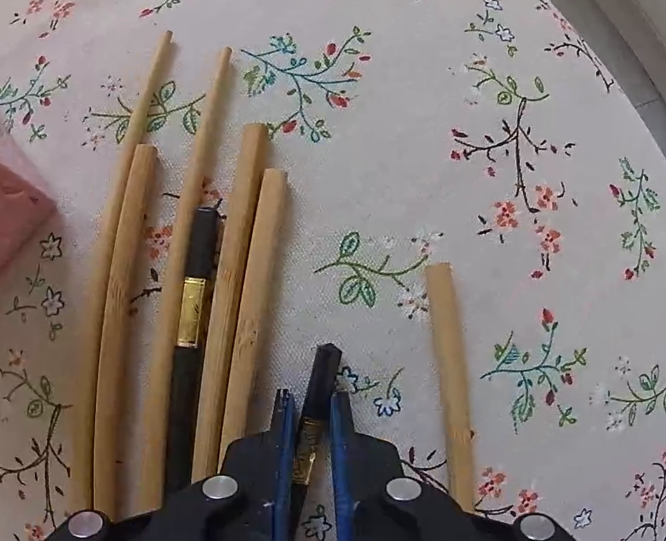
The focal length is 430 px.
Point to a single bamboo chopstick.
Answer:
[449,362]

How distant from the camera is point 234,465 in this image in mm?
86

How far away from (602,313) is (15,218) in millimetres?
208

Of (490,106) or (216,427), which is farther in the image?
(490,106)

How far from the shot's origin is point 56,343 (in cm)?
11.7

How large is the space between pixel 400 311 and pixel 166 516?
3.55 inches

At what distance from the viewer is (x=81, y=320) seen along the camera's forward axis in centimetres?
12.0

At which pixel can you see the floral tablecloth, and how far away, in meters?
(526, 54), 0.157 meters

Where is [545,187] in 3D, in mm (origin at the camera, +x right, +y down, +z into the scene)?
(80, -32, 146)

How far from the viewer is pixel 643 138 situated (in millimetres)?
160

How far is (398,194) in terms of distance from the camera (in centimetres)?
13.8

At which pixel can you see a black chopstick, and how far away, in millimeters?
[324,383], 123 millimeters

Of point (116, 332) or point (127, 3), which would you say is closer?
point (116, 332)

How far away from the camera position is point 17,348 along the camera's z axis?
0.378 ft

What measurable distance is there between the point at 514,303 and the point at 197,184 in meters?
0.11

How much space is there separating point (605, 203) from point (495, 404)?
3.70 inches

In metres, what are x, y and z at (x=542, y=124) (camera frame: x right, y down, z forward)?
(0.083, -0.059, 0.151)

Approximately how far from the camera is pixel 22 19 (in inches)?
5.22

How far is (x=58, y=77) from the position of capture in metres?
0.13
